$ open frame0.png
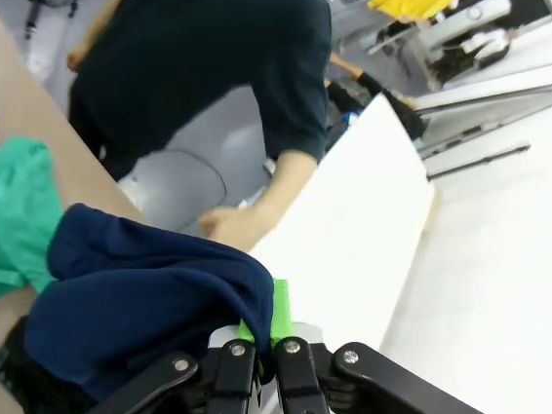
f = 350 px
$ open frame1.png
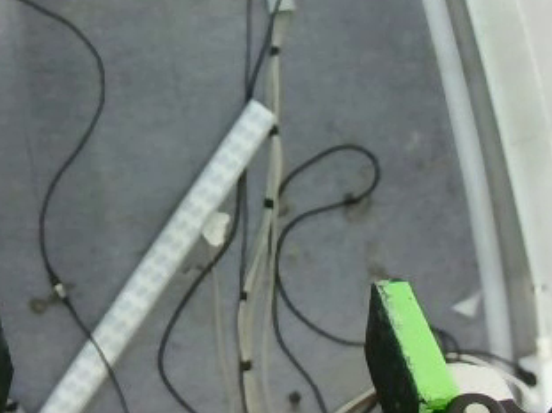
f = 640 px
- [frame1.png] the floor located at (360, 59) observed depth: 1.3 m
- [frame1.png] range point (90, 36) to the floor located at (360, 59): 0.6 m
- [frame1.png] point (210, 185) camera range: 1.2 m
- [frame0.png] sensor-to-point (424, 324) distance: 1.6 m
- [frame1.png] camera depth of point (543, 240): 1.3 m
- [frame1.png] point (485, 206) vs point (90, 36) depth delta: 0.2 m
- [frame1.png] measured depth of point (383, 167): 1.3 m
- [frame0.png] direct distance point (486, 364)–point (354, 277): 0.8 m
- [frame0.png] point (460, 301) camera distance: 1.6 m
